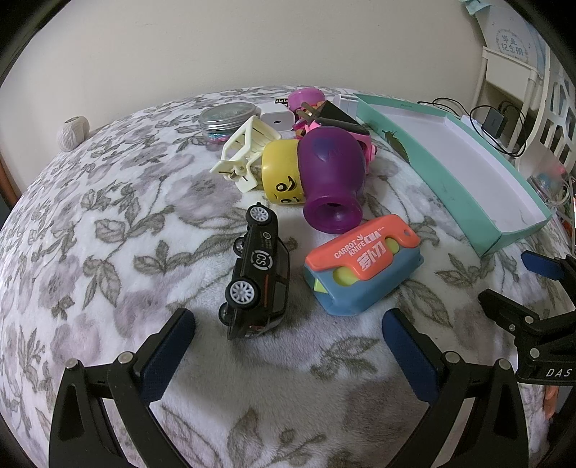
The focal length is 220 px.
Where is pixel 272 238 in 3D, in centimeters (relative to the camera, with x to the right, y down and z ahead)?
(-0.7, -0.4, 10.8)

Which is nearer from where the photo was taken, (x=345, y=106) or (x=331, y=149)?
(x=331, y=149)

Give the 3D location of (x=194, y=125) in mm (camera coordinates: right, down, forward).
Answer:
(-136, -181, 271)

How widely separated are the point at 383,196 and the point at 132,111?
0.681m

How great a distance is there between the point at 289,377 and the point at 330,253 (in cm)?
6.4

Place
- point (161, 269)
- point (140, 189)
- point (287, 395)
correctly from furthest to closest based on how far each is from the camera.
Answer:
point (140, 189) → point (161, 269) → point (287, 395)

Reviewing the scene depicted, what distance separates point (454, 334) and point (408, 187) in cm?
13.4

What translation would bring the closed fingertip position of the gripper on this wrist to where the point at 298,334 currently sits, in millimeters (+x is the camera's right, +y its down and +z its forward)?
(6, 9, -25)

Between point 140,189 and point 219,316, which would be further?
point 140,189

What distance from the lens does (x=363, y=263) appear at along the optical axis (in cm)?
10.6

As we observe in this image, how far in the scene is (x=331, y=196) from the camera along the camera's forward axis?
4.48 inches

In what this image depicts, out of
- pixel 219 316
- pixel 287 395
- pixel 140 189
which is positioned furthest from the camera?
pixel 140 189

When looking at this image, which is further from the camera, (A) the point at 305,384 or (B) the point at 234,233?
(B) the point at 234,233

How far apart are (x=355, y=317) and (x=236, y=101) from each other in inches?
15.89

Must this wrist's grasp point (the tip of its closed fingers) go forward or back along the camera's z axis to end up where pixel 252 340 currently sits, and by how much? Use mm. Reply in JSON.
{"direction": "back", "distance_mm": 27}

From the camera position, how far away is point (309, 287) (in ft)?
0.397

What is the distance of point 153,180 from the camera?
188mm

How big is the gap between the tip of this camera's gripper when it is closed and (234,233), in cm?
5.7

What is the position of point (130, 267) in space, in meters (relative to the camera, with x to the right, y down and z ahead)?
(-0.111, 0.014, 0.128)

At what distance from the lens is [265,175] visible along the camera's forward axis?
13.1 centimetres

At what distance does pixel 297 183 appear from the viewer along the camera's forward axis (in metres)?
0.132

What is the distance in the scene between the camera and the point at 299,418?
0.260 feet

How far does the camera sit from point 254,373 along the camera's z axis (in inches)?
3.67

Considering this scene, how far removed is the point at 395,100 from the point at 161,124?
1.344 feet

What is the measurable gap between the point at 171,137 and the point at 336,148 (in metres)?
0.255

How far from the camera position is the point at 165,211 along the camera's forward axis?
16.0cm

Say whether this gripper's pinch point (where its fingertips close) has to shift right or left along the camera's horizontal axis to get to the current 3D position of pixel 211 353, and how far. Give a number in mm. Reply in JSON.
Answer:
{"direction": "left", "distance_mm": 38}
